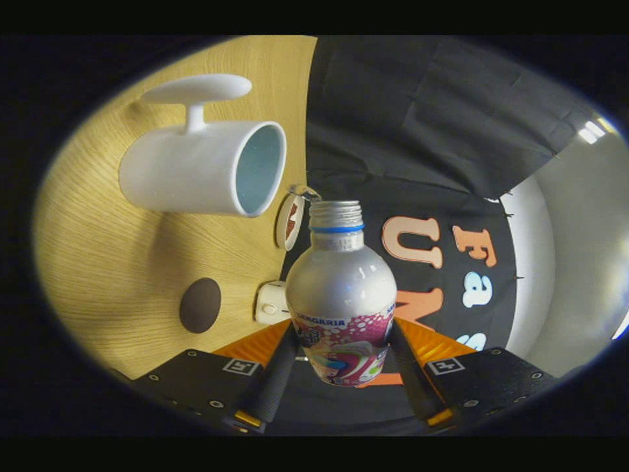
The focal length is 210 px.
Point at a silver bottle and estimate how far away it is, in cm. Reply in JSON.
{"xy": [340, 279], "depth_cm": 10.2}
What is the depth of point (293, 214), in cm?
60.1
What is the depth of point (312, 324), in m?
0.108
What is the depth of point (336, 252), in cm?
10.9
